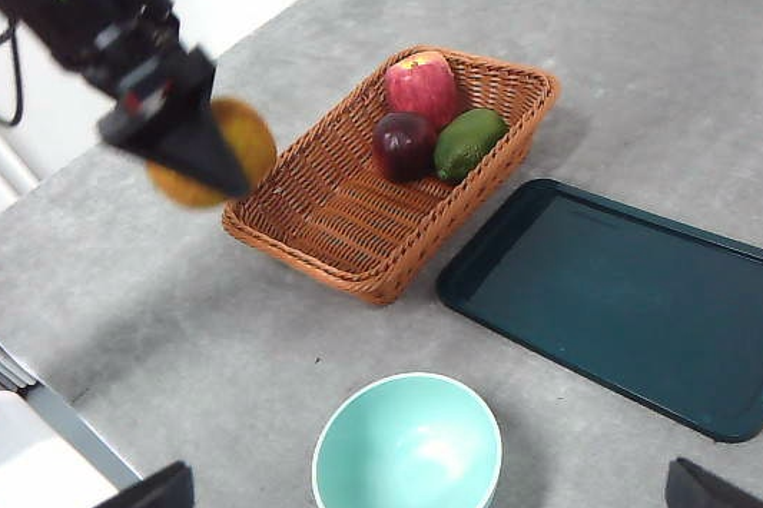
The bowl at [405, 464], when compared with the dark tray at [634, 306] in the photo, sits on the left.
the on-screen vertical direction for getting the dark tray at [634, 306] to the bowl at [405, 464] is down
